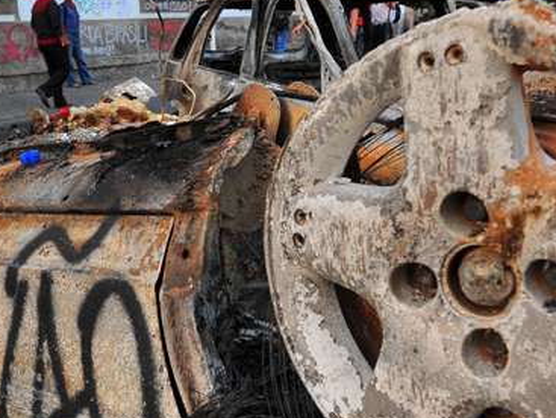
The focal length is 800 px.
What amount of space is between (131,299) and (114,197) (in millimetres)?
245

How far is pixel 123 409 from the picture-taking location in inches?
56.4

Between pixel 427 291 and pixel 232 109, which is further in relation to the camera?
pixel 232 109

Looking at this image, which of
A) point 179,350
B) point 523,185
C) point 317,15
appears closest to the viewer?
point 523,185

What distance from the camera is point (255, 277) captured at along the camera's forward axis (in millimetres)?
1523

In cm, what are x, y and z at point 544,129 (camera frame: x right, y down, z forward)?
(37, -11, 114)

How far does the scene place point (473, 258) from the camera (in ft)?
3.27

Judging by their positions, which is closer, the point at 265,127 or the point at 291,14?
the point at 265,127

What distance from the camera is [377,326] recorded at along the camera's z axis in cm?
124

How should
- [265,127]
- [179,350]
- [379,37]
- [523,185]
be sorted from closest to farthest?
[523,185] → [179,350] → [265,127] → [379,37]

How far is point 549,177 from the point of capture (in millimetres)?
934

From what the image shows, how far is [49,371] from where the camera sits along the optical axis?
1.55 metres

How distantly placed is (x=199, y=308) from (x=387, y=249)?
0.43m

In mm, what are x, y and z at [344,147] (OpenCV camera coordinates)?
(96, -87, 1162)

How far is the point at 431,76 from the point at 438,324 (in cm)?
31

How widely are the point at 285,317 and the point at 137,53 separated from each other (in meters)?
13.4

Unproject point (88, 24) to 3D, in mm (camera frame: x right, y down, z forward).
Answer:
(-3102, -3005, 13313)

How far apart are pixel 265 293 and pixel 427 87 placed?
2.10ft

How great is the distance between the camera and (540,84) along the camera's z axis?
1307 millimetres

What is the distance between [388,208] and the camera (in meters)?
1.07

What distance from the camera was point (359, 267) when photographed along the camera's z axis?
111 centimetres

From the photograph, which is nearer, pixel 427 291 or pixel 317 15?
pixel 427 291

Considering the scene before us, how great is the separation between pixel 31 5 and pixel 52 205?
37.9ft
